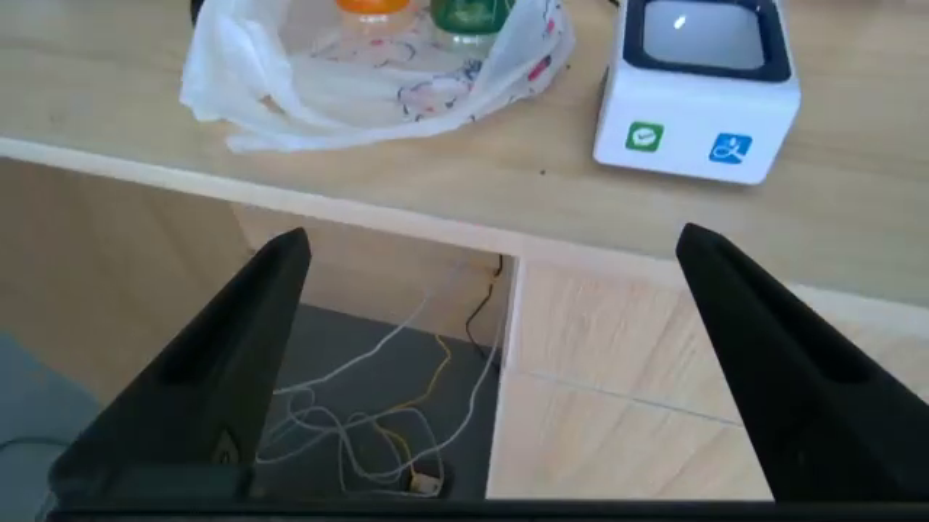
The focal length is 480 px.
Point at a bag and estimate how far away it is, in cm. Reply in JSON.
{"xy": [317, 87], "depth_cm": 32.4}
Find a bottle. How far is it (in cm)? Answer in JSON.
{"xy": [469, 21], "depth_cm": 37.6}
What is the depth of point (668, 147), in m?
0.263
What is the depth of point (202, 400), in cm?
7.1
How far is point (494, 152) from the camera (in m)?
0.301
